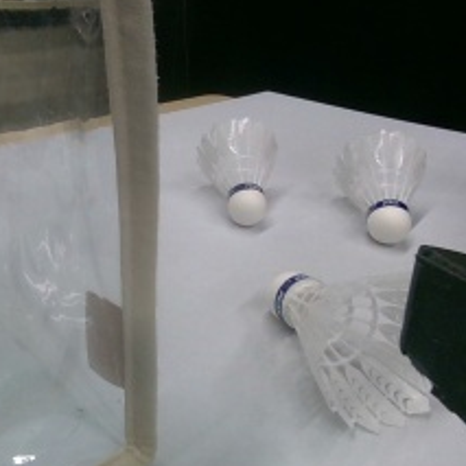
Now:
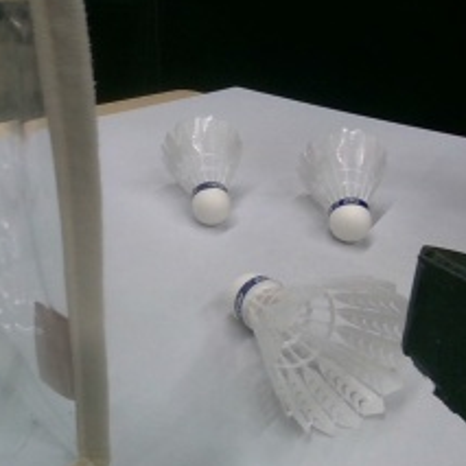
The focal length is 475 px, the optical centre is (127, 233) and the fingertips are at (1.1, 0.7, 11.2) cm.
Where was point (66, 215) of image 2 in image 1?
[125, 206]
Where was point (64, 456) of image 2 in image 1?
[111, 443]
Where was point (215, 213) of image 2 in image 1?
[251, 214]
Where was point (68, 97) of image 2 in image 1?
[133, 90]
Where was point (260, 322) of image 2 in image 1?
[302, 319]
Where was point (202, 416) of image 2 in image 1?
[244, 410]
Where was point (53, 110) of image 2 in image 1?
[117, 103]
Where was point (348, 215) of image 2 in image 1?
[387, 217]
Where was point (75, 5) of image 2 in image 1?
[144, 3]
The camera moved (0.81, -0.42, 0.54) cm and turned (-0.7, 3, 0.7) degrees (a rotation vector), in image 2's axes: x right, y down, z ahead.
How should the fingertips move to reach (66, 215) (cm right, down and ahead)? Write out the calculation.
Match in image 1: (125, 206)
Lens distortion: small
Corrected for the turn = (125, 206) rotated by (0.7, -3, -0.7) degrees = (100, 200)
Parallax in x = 100 - 66 = 34 px
Pixels from centre = 100 - 127 = -27 px
Depth = (focal length × move right - pixels from centre × move ahead) / parallax = (475 × 0.81 - (-27) × 0.54) / 34 = (384.75 - (-14.58)) / 34 = 399.33 / 34 = 11.7 cm
Right of the camera = (x - centre x) × depth / focal length = (66 - 127) × 11.7 / 475 = -1.5 cm
Down from the camera = (y - centre y) × depth / focal length = (215 - 233) × 11.7 / 475 = -0.4 cm
From the fingertips = (right, down, depth) - fingertips = (-1.5, -0.4, 11.7) - (1.1, 0.7, 11.2) = (-2.6, -1.1, 0.5) cm
Between the fingers? maybe
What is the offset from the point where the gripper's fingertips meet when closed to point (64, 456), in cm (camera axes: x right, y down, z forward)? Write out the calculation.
Match in image 1: (111, 443)
Lens distortion: small
Corrected for the turn = (111, 443) rotated by (0.7, -3, -0.7) degrees = (89, 437)
Parallax in x = 89 - 64 = 25 px
Pixels from centre = 89 - 127 = -38 px
Depth = (focal length × move right - pixels from centre × move ahead) / parallax = (475 × 0.81 - (-38) × 0.54) / 25 = (384.75 - (-20.52)) / 25 = 405.27 / 25 = 16.2 cm
Right of the camera = (x - centre x) × depth / focal length = (64 - 127) × 16.2 / 475 = -2.1 cm
Down from the camera = (y - centre y) × depth / focal length = (456 - 233) × 16.2 / 475 = 7.6 cm
From the fingertips = (right, down, depth) - fingertips = (-2.1, 7.6, 16.2) - (1.1, 0.7, 11.2) = (-3.2, 6.9, 5.0) cm
Between the fingers? no
